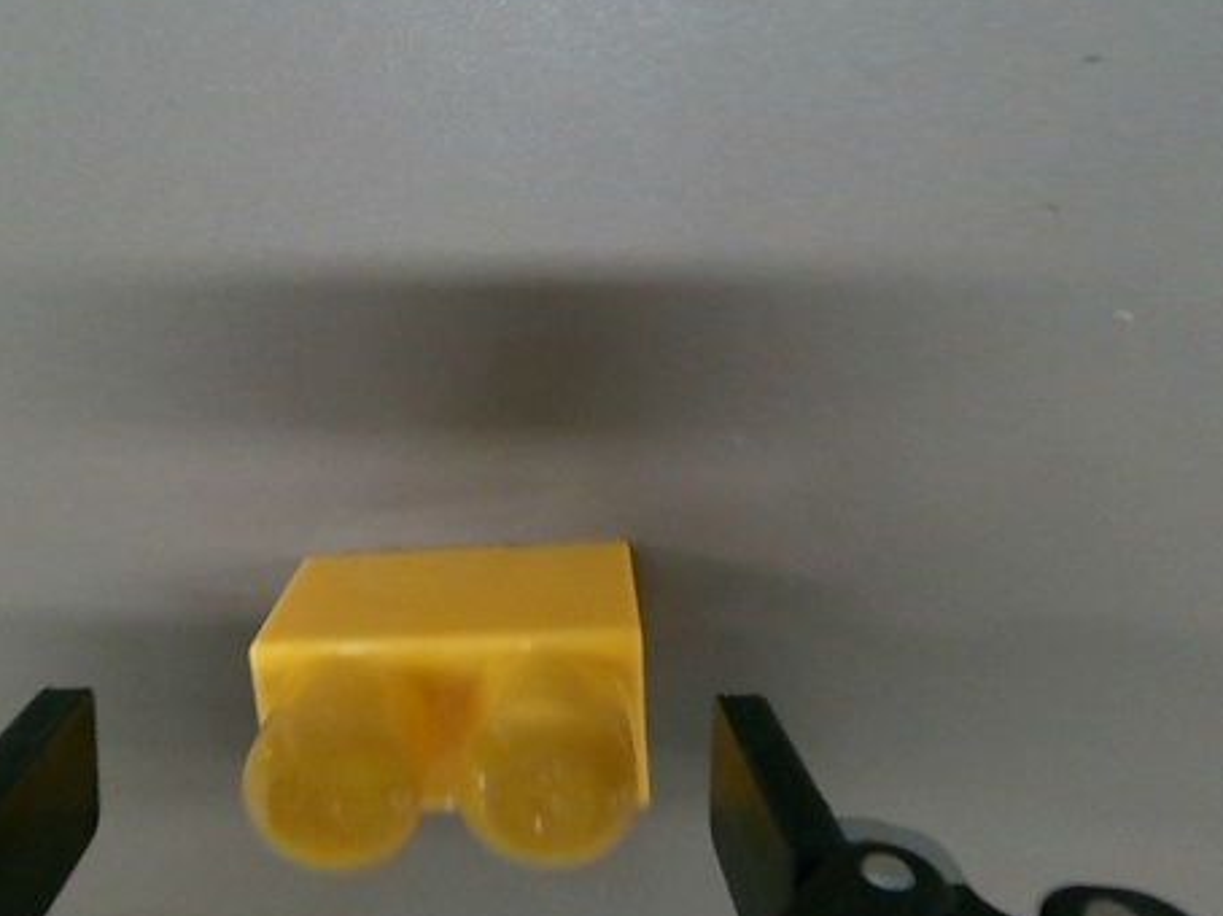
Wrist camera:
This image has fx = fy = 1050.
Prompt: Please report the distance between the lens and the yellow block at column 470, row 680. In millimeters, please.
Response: 160

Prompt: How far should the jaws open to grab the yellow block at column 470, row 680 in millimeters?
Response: 58

